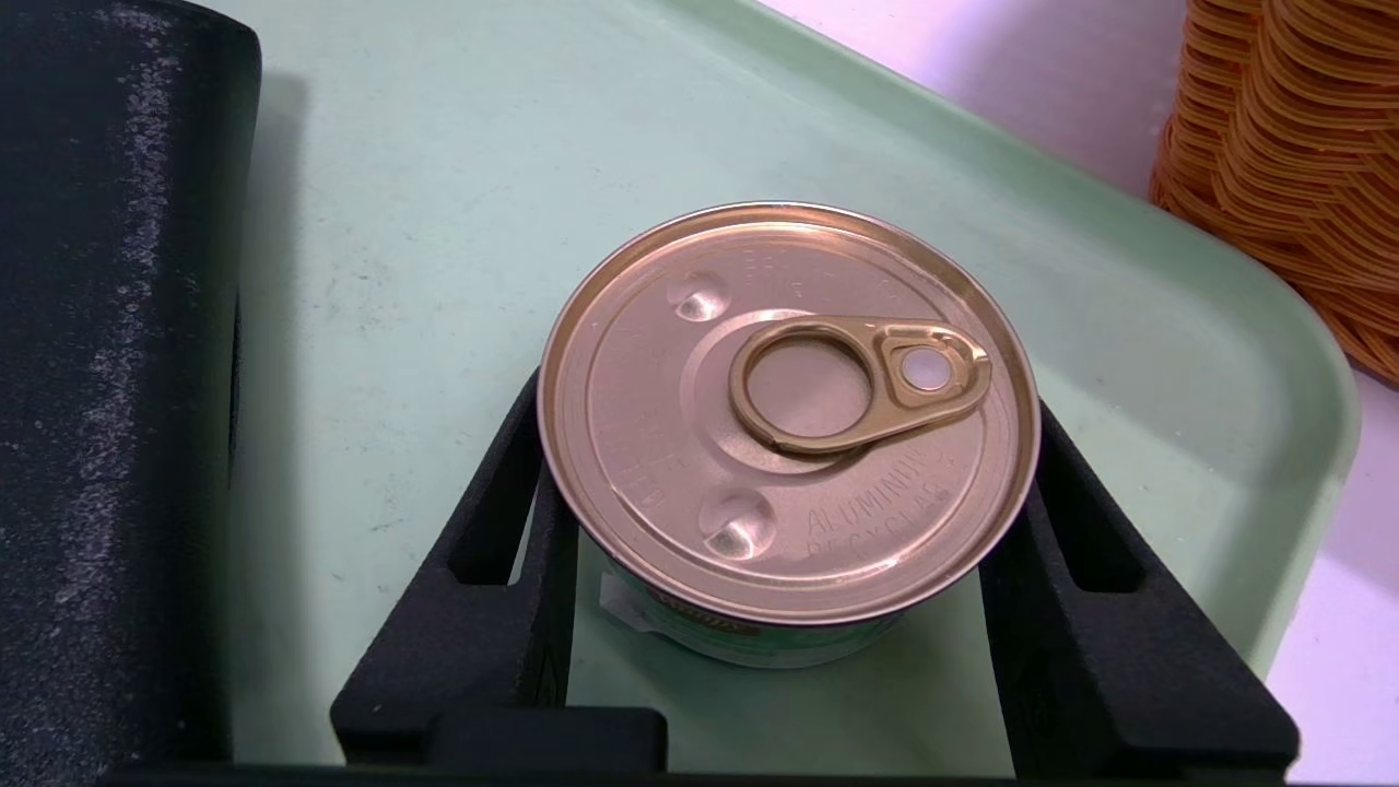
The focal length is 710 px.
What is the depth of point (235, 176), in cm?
13.5
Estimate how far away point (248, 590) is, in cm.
11.5
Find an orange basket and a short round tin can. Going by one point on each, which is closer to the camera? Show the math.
Orange basket: at (1274, 173), depth: about 12.3 cm
Short round tin can: at (789, 402), depth: about 9.5 cm
Comparison: 9.5 < 12.3
Closer: short round tin can
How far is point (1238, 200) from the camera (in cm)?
13.5
